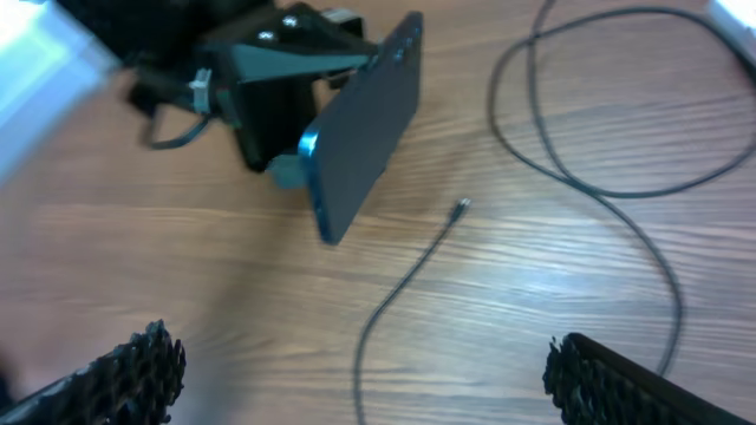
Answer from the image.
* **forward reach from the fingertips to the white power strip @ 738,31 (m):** 0.304
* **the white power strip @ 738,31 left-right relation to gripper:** right
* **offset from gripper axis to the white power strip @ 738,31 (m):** right 0.321, up 0.076
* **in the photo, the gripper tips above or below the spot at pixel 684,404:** above
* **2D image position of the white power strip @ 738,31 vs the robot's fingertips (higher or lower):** higher
